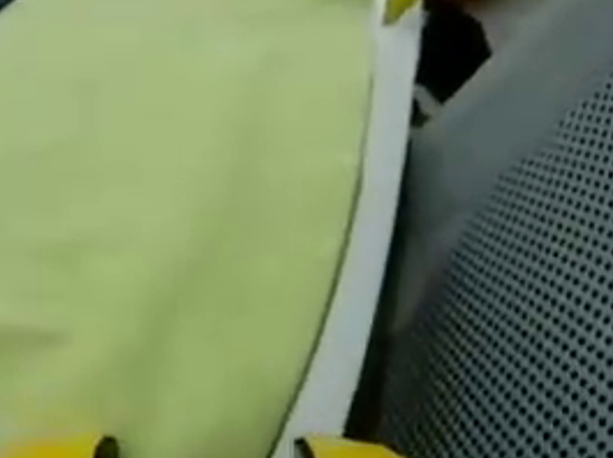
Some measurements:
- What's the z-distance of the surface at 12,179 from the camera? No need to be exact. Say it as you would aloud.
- Seventeen centimetres.
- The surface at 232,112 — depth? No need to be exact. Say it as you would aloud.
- Twenty-one centimetres.
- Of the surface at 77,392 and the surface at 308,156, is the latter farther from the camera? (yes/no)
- Yes.
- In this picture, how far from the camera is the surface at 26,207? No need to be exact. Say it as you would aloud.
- Sixteen centimetres.
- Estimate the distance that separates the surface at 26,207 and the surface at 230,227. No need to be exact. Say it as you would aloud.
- Eight centimetres.
